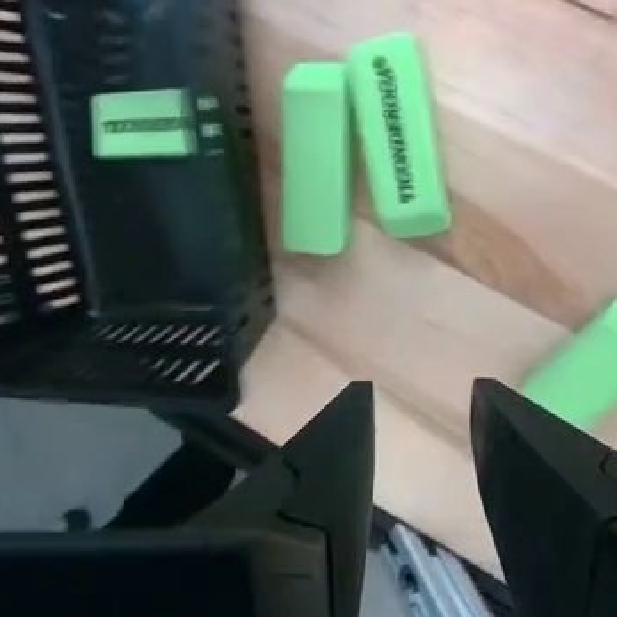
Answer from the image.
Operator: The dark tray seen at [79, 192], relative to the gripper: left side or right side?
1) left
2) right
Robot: 1
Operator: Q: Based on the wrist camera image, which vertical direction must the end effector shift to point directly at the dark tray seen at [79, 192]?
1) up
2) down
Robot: 1
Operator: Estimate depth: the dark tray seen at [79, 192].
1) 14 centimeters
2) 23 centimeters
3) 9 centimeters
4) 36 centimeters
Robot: 2
